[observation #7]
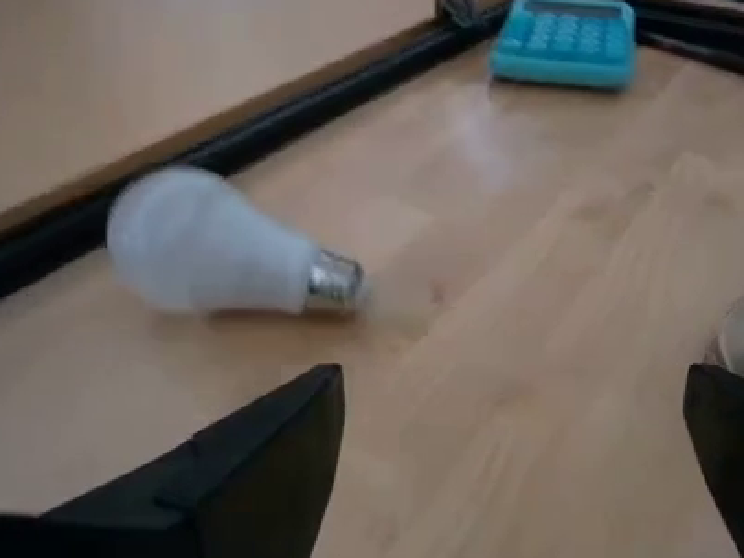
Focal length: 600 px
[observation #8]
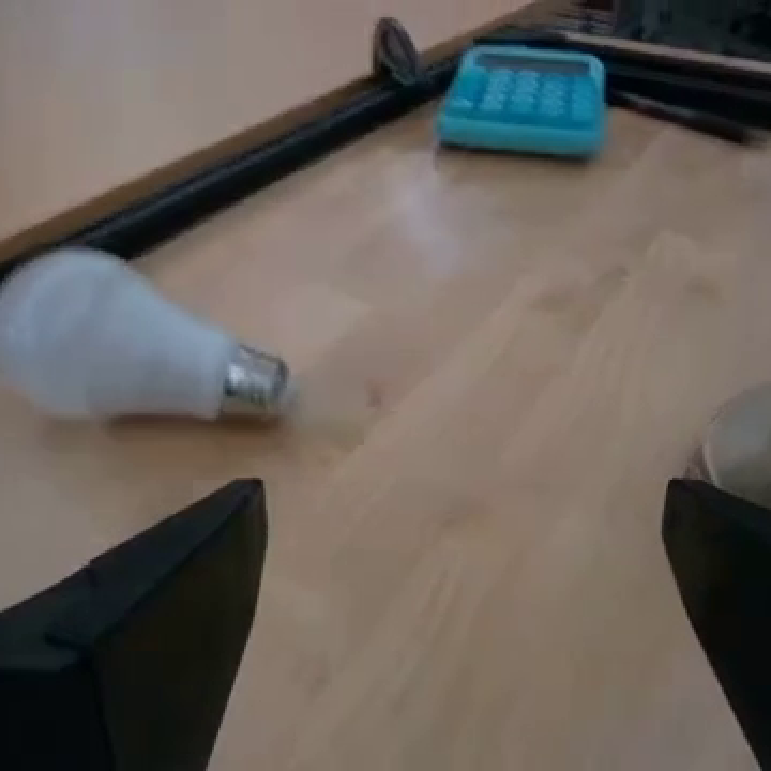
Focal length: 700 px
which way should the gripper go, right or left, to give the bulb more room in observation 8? right
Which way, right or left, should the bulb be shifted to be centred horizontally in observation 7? right
